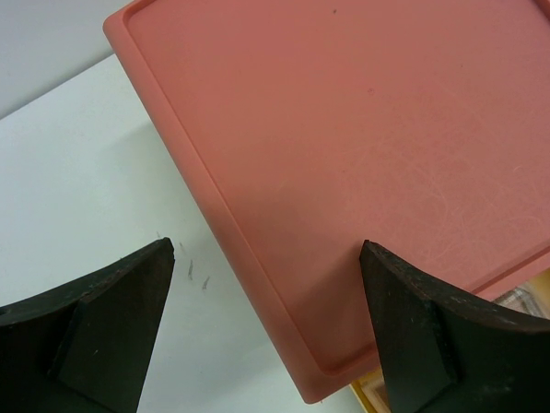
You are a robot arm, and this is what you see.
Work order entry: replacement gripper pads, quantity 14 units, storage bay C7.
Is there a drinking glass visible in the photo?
No, there is not.
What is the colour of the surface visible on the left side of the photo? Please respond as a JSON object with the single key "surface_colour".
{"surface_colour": "white"}
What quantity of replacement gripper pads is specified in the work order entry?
14 units
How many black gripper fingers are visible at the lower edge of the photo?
Two fingers
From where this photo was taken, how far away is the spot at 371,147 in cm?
15.5
